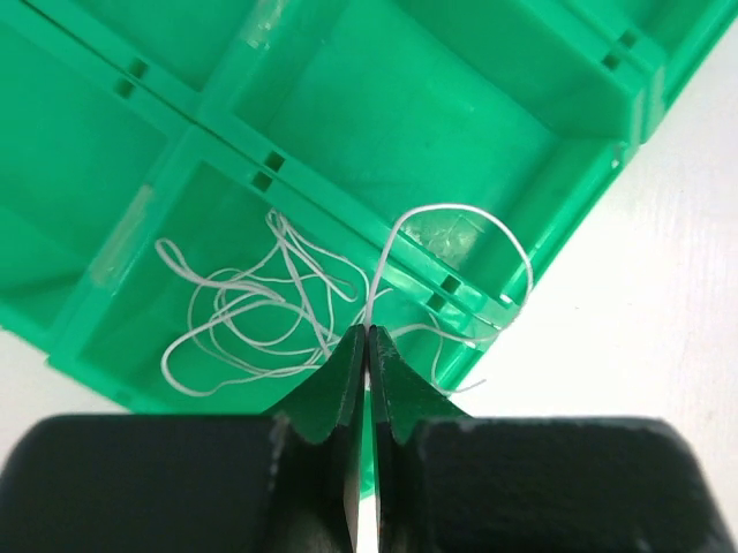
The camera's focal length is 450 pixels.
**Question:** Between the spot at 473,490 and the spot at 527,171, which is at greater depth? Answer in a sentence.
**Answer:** Between the spot at 473,490 and the spot at 527,171, the object deeper in the scene is the spot at 527,171.

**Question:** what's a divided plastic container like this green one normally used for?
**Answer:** sorting and storing small items

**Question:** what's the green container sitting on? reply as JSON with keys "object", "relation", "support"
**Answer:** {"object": "green container", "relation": "on", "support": "white surface"}

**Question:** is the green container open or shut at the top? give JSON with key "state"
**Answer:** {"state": "open"}

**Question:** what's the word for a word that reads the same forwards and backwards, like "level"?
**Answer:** It's called a palindrome.

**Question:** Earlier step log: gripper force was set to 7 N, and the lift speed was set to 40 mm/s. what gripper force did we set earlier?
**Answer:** The gripper force was set to 7 N.

